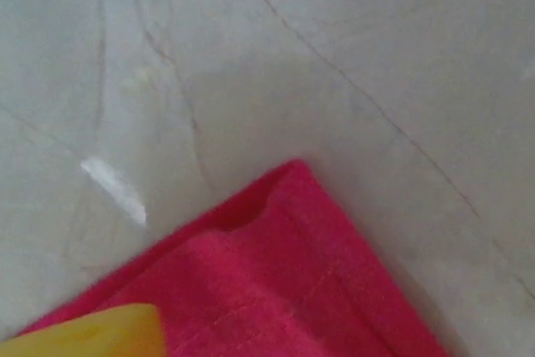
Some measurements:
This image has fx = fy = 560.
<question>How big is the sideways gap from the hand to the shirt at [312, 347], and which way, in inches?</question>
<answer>0.3 inches to the left</answer>
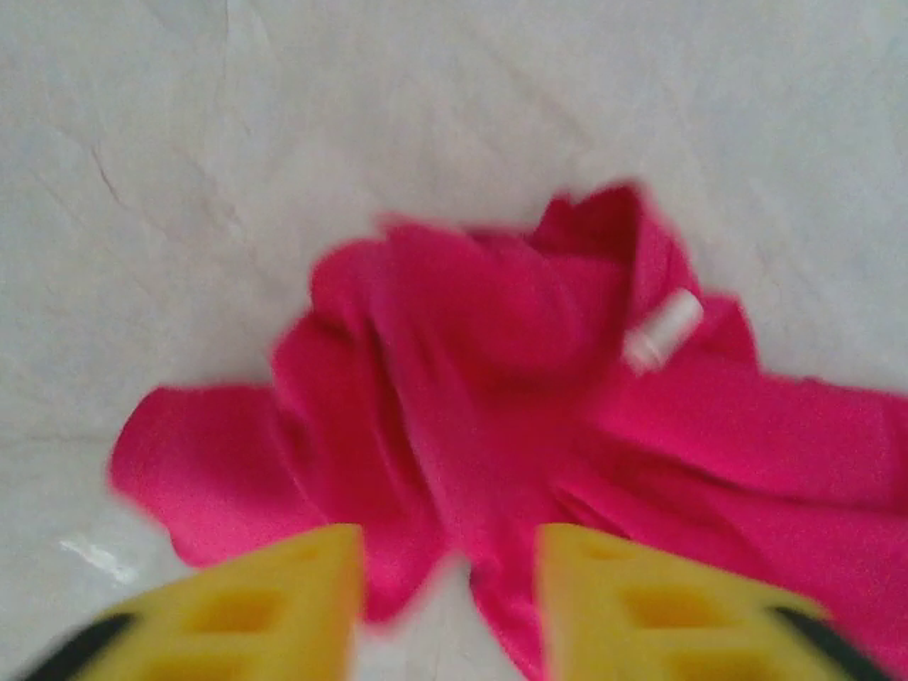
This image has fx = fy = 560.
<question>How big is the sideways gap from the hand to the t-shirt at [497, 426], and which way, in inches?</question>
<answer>0.8 inches to the right</answer>
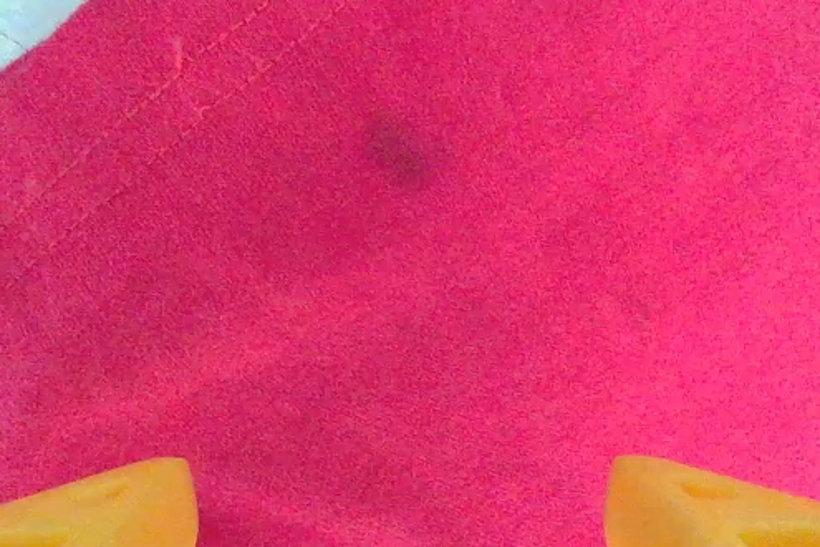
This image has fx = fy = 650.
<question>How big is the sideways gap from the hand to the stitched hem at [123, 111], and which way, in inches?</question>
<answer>1.6 inches to the left</answer>
